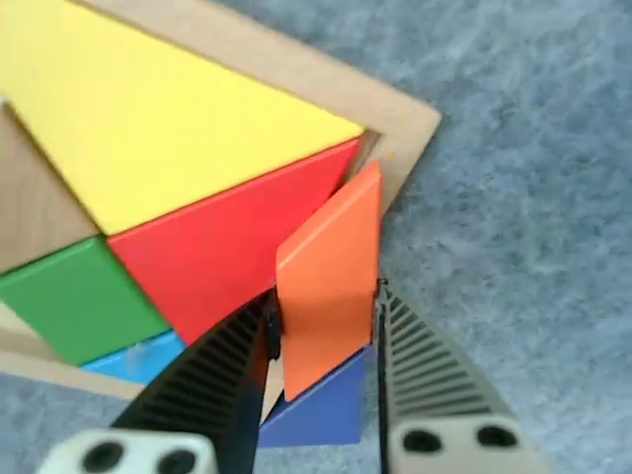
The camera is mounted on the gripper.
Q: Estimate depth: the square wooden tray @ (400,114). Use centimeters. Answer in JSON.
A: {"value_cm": 10.2}
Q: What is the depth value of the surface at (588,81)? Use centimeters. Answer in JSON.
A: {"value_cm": 10.8}
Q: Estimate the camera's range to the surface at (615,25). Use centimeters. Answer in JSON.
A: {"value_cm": 10.1}
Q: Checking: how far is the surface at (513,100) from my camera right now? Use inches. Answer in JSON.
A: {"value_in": 4.3}
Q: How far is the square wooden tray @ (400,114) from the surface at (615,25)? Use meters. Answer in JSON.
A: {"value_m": 0.053}
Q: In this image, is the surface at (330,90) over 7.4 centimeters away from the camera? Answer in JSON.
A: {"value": true}
